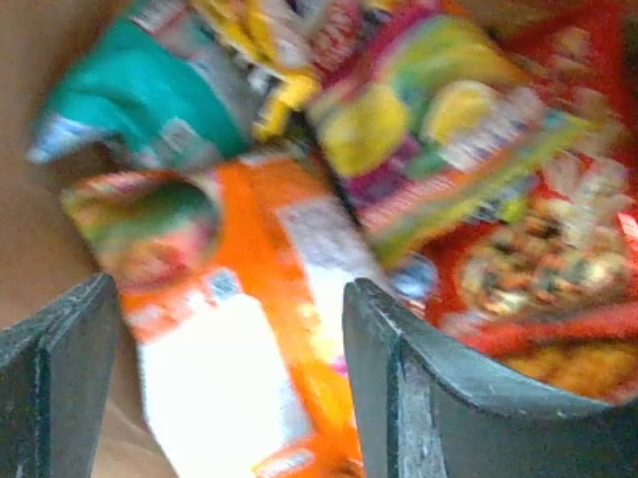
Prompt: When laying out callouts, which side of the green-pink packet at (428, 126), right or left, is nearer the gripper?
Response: left

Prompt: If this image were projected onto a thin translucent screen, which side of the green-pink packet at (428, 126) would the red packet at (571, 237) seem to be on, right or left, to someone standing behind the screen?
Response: left

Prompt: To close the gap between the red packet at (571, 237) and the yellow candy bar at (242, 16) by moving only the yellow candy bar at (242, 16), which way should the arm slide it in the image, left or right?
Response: right

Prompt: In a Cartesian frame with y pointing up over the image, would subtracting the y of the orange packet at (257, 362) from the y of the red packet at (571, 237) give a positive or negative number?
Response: positive

